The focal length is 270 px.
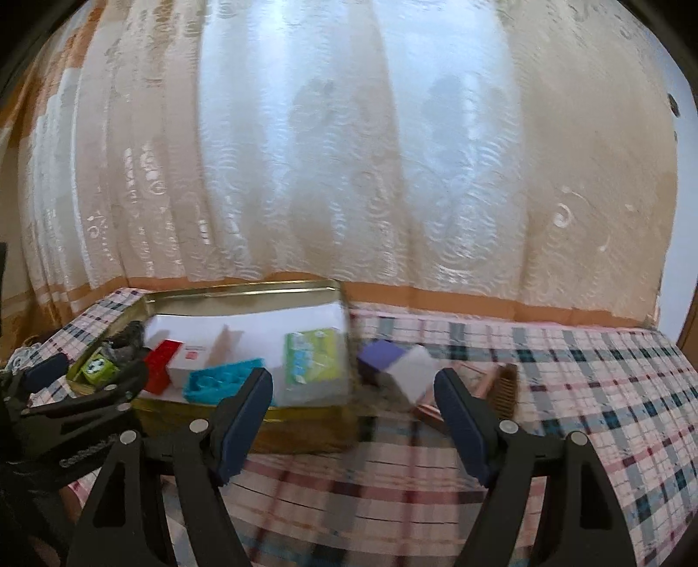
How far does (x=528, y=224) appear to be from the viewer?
0.265 metres

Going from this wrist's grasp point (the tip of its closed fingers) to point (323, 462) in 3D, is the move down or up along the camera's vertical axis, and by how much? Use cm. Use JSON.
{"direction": "down", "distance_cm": 7.7}

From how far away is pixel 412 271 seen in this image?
1.097ft

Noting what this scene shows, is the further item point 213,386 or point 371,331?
point 371,331

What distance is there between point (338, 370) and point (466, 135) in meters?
0.269

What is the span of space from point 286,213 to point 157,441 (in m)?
0.336

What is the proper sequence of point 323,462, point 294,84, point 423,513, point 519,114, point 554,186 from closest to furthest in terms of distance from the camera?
1. point 423,513
2. point 323,462
3. point 519,114
4. point 554,186
5. point 294,84

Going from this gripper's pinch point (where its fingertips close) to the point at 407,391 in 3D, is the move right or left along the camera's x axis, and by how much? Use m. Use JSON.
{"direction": "right", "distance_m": 0.042}

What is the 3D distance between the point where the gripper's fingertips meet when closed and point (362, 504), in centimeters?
9.2

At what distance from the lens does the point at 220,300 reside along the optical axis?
1.074ft

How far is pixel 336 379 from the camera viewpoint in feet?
0.652

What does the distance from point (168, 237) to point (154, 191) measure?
0.291 ft

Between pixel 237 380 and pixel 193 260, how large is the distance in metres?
0.296

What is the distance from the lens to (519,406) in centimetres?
19.5

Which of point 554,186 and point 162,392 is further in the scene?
point 554,186

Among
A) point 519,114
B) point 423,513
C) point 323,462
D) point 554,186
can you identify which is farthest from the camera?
point 554,186

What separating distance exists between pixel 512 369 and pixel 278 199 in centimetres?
35.4

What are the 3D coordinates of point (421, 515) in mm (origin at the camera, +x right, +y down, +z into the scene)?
(43, 134, 122)

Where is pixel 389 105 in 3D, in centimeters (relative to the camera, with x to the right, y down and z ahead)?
(4.0, -20.9, 23.1)

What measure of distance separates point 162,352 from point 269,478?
0.173 m

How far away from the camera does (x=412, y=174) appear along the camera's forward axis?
27.6cm

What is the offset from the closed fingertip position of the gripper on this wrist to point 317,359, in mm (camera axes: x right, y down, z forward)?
(-30, 13, 90)

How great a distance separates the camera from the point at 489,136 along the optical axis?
22.0cm

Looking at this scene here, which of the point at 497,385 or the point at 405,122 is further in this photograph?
the point at 405,122

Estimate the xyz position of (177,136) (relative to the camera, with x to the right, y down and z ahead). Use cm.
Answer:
(-25.7, -24.0, 27.6)

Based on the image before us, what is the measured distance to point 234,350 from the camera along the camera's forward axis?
10.65 inches

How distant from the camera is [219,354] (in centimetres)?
24.4
